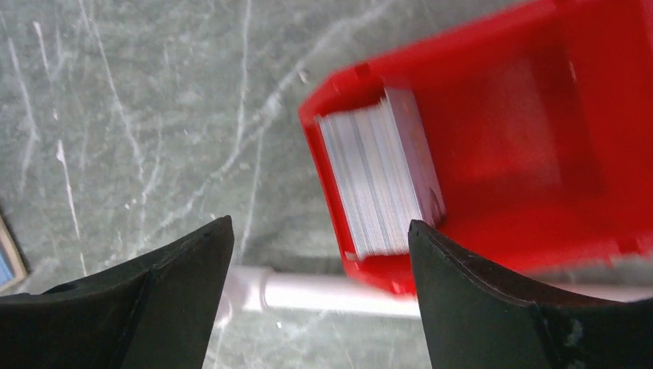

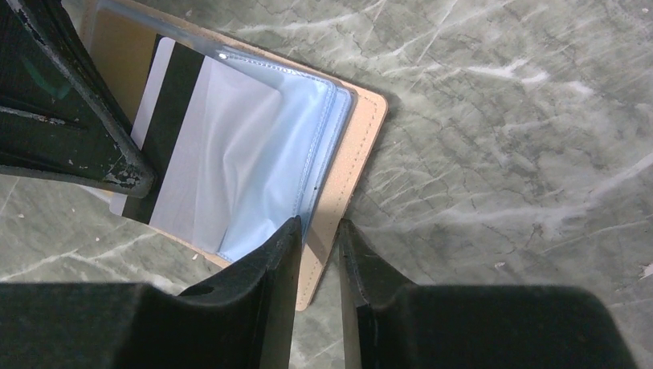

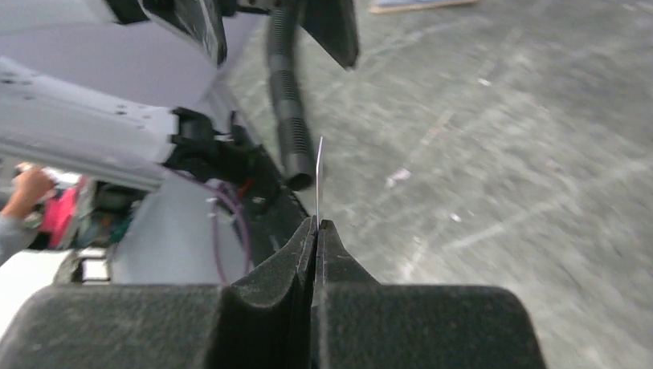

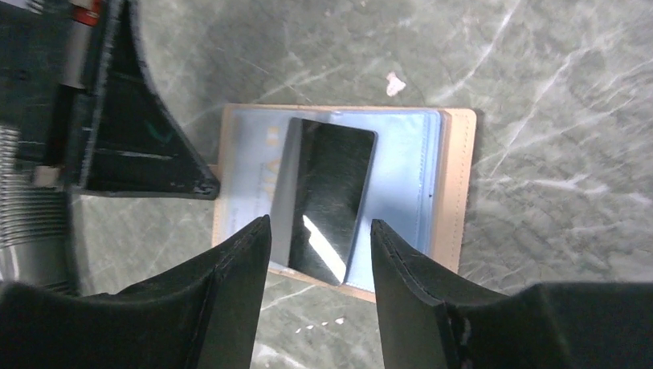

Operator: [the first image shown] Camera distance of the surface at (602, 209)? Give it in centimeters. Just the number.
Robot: 18.7
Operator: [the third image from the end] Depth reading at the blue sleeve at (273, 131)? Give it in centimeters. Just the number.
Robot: 14.8
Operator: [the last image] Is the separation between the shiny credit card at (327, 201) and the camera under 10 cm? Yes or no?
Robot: No.
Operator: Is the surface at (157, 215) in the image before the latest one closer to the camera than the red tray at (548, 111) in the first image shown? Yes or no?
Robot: No.
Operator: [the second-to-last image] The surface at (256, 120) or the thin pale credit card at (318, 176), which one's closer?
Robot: thin pale credit card at (318, 176)
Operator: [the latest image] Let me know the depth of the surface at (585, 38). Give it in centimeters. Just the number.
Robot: 14.8
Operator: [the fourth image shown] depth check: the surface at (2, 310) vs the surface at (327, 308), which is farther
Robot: surface at (327, 308)
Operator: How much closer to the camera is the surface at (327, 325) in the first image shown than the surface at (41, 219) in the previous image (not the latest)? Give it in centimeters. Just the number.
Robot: 94.9
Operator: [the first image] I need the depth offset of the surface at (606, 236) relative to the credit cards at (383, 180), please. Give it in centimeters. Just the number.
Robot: -4.6
